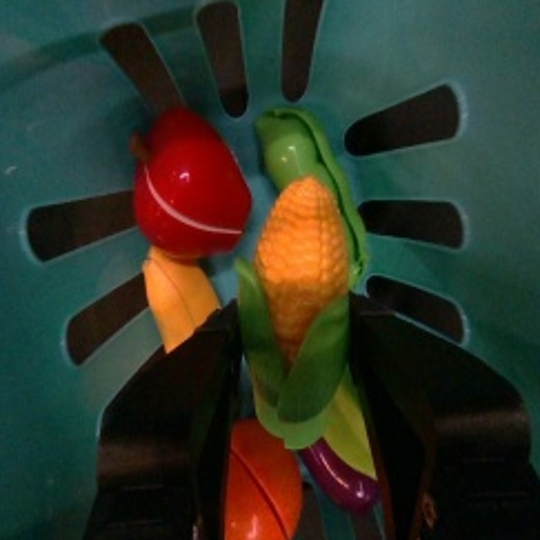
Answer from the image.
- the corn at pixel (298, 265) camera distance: 11.1 cm
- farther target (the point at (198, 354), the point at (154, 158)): the point at (154, 158)
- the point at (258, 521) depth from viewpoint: 17.4 cm
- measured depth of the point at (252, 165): 19.7 cm
